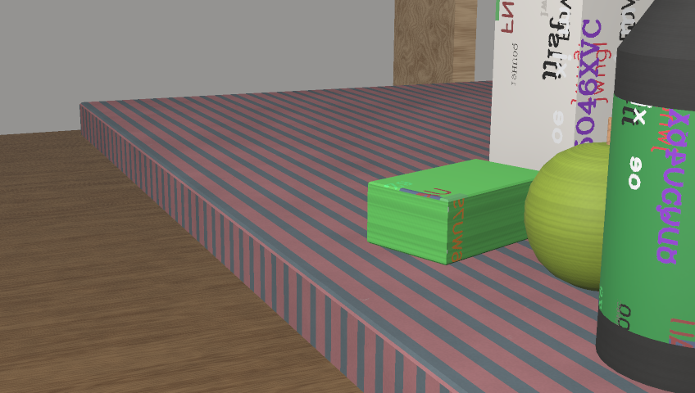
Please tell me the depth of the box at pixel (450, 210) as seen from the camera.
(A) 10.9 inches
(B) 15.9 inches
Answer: B
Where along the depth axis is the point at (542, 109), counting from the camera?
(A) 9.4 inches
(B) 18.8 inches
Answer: B
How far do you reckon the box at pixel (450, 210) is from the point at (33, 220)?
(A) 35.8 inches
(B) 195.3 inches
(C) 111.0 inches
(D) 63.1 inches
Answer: C
